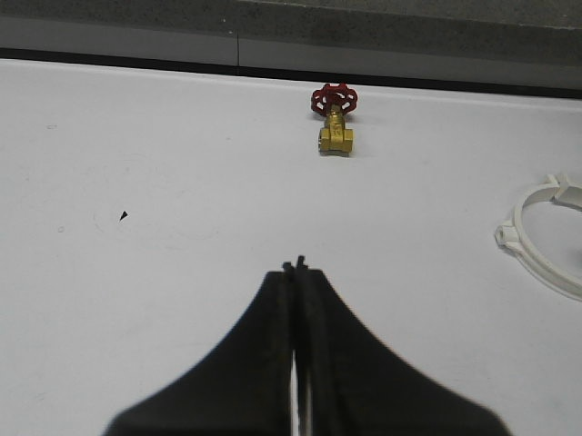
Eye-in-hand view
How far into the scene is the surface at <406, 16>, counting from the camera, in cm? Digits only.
48.5

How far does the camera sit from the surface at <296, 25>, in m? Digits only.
0.501

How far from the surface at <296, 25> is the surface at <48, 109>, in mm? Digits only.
286

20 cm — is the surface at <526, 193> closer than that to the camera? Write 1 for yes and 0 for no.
0

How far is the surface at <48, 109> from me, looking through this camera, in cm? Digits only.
48.5

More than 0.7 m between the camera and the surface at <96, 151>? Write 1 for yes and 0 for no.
0

